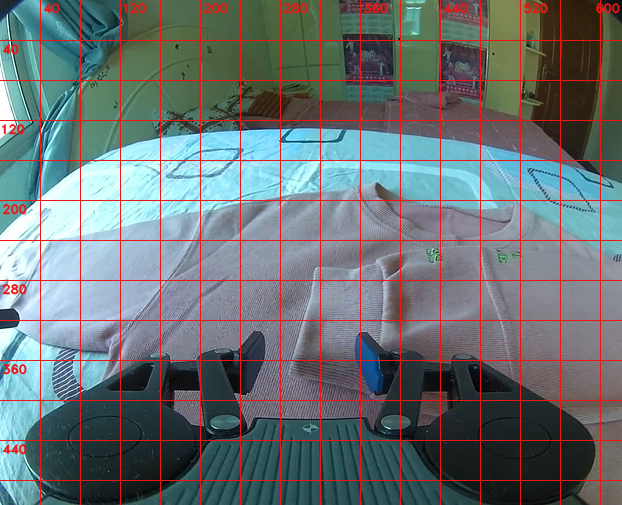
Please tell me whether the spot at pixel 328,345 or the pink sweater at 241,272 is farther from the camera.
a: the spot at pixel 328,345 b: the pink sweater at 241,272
b
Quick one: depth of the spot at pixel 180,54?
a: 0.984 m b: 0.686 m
a
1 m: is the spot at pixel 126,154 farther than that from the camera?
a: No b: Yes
a
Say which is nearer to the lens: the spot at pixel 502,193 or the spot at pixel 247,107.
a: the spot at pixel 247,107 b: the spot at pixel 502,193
b
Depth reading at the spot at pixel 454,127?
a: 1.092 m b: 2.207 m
a
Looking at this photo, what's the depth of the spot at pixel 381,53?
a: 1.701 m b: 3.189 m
a
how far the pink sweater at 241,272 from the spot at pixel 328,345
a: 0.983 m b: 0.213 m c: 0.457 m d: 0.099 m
d
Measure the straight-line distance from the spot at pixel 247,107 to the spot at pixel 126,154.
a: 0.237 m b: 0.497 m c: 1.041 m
c
